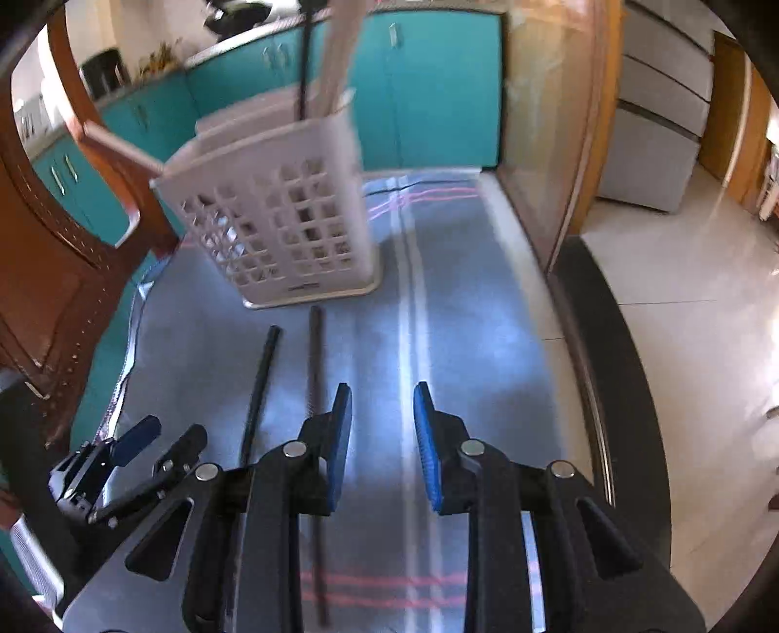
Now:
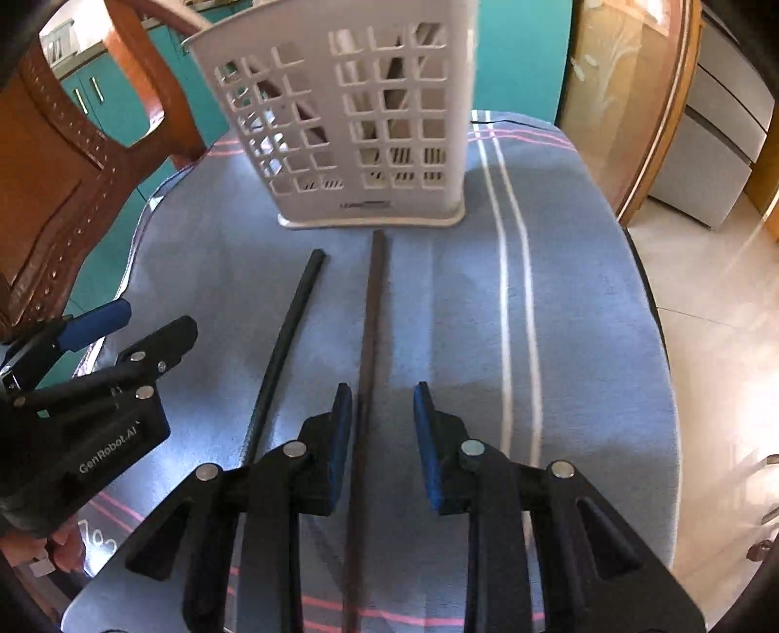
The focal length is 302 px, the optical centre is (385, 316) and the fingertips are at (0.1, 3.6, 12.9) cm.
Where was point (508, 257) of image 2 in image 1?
[408, 312]
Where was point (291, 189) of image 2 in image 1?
[248, 282]
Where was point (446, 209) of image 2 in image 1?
[362, 281]
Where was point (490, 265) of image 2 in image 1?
[395, 320]
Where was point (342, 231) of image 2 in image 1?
[289, 309]
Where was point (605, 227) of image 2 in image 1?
[495, 266]
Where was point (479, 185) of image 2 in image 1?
[390, 252]
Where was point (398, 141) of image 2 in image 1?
[315, 242]
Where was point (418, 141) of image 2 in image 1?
[328, 240]
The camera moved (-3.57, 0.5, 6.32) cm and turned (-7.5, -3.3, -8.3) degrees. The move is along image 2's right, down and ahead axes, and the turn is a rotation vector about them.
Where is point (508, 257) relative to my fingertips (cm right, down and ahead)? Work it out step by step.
In image 1: (408, 312)
Lens distortion: too large to triangulate
Depth ~ 15.8 cm
Right of the camera ~ 6.9 cm
Down from the camera ~ -3.3 cm
From the fingertips = (right, down, depth) - fingertips = (6.9, -3.3, 15.8) - (0.1, 3.6, 12.9) = (6.8, -6.9, 2.9) cm
Between the fingers? no
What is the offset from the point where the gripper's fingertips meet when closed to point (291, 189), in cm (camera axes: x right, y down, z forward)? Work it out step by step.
In image 1: (248, 282)
Lens distortion: too large to triangulate
Depth ~ 17.5 cm
Right of the camera ~ -6.1 cm
Down from the camera ~ -8.2 cm
From the fingertips = (right, down, depth) - fingertips = (-6.1, -8.2, 17.5) - (0.1, 3.6, 12.9) = (-6.2, -11.8, 4.6) cm
Between the fingers? no
